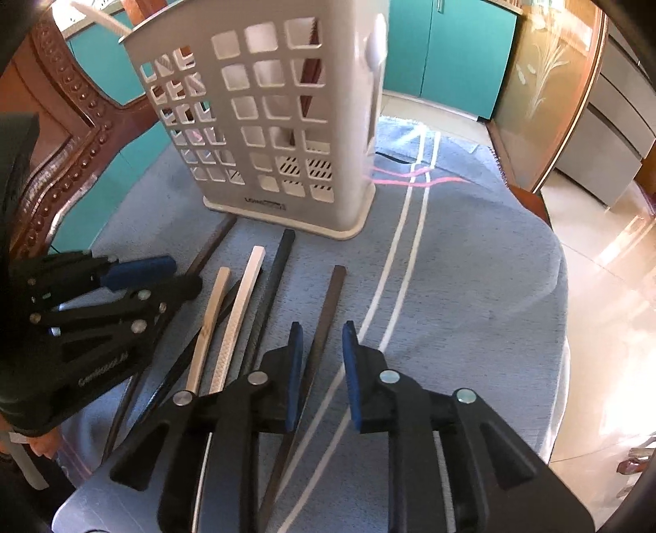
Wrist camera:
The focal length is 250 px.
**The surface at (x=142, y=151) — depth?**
Approximately 18.4 centimeters.

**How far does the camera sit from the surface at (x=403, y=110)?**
Approximately 107.4 centimeters.

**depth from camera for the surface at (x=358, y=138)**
Approximately 10.7 centimeters.

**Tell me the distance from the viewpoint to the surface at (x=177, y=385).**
Approximately 12.1 centimeters.

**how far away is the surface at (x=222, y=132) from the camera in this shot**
Approximately 11.9 centimeters.

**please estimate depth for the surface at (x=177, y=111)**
Approximately 10.9 centimeters.

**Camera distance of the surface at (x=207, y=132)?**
Approximately 12.2 centimeters.

